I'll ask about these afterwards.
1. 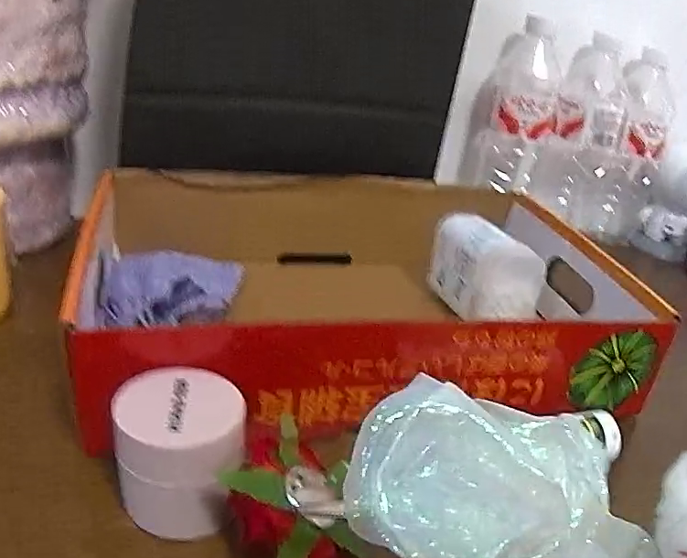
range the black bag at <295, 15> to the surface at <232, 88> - 69 mm
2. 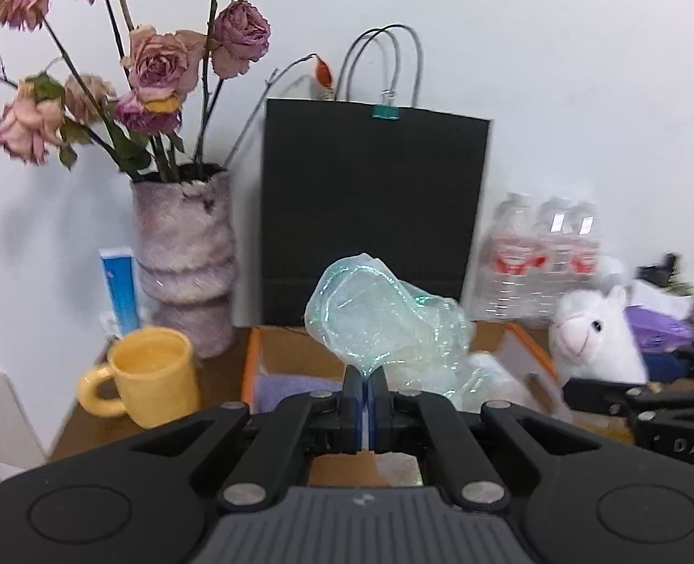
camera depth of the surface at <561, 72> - 505 mm
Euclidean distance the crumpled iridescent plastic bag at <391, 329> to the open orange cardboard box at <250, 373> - 266 mm
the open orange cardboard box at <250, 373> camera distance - 384 mm
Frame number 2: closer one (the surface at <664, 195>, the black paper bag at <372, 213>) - The black paper bag at <372, 213>
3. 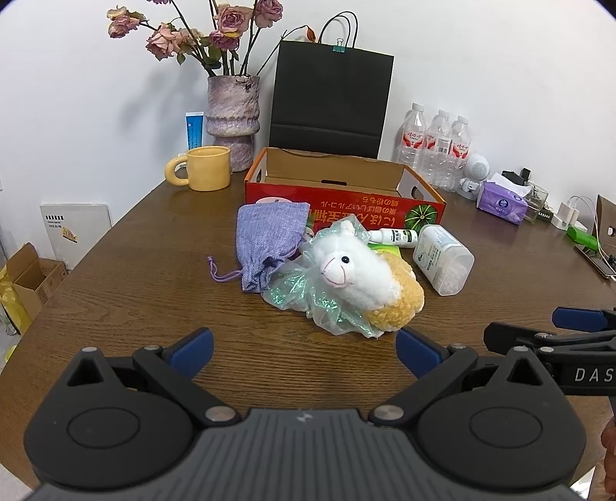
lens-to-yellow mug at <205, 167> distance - 526 mm
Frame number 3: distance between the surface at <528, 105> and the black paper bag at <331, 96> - 662 mm
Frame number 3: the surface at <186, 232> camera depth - 415 mm
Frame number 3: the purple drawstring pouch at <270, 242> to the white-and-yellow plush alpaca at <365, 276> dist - 125 mm
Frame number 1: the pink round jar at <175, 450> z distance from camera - 247 mm
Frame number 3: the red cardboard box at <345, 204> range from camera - 434 mm
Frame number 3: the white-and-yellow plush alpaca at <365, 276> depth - 239 mm
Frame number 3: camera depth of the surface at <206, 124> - 604 mm
